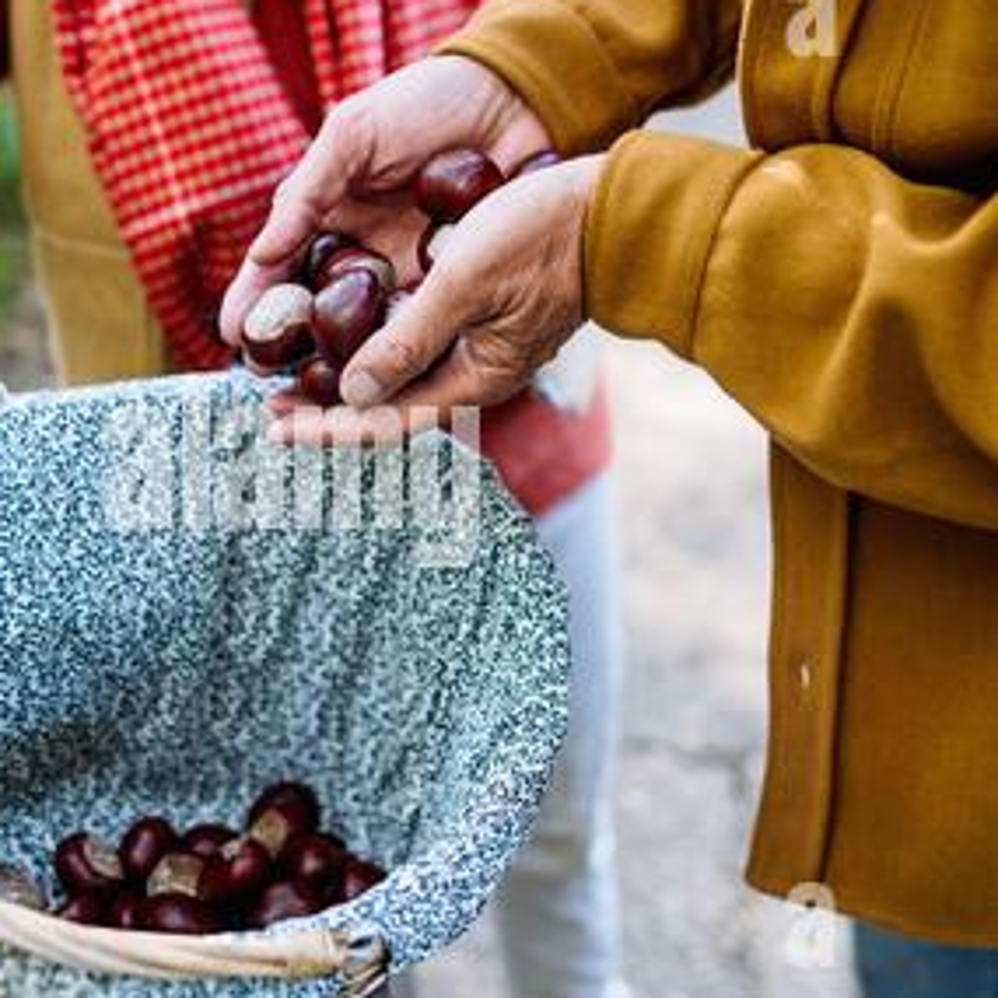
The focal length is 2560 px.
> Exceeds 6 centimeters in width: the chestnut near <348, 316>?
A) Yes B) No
B
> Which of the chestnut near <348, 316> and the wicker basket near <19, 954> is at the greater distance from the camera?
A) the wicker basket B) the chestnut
B
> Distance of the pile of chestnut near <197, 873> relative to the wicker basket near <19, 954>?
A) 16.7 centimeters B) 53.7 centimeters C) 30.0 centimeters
C
